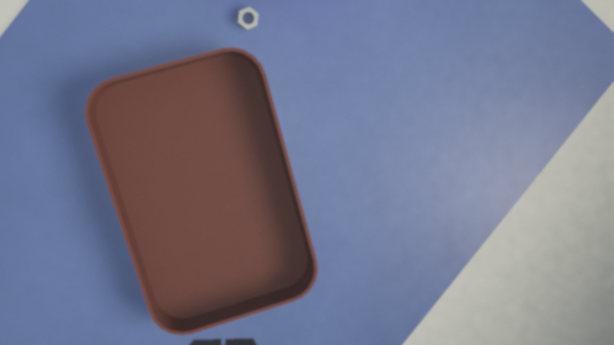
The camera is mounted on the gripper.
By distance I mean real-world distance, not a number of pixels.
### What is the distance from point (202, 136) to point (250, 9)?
11.3 cm

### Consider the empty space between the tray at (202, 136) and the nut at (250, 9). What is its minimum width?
2.0 cm

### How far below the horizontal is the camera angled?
78°

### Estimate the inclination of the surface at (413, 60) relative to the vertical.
90°

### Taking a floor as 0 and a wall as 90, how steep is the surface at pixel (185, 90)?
0°

